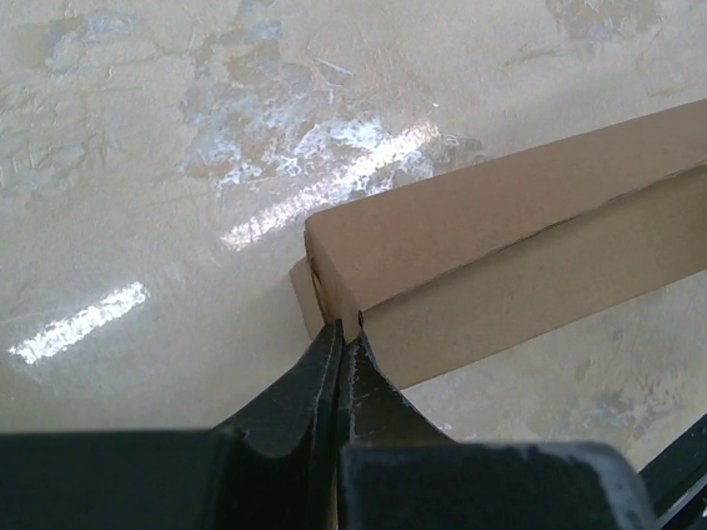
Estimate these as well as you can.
The spot at [616, 169] is it farther from camera than the spot at [645, 325]? (Y/N) N
The spot at [673, 401] and the spot at [610, 138]: distance, in meters? Number only. 0.185
the spot at [610, 138] vs the spot at [397, 129], which is further away spot at [397, 129]
How far are the spot at [645, 325] and the spot at [616, 169] from each other, in meters? Number only. 0.153
Give the depth of the spot at [134, 59] relative to the camera. Measure in meters. Number only. 0.233
Distance of the spot at [673, 401] from the lens, in meters? Number only. 0.275
